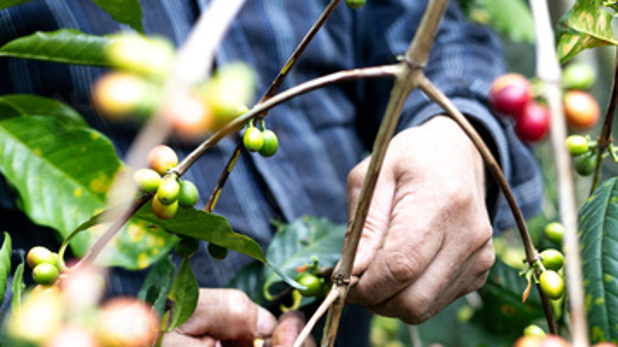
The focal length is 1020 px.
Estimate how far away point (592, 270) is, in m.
0.37
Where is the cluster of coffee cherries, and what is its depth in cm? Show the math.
Pixel: (149, 83)
Endpoints: (100, 76), (247, 104)
Apparent size = √((247 - 100)² + (104 - 76)²) = 150 px
Actual size ≈ 3.8 cm
Distance = focal length · actual size / apparent size = 1020 · 3.8 / 150 = 25.8 cm
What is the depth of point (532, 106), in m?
0.29
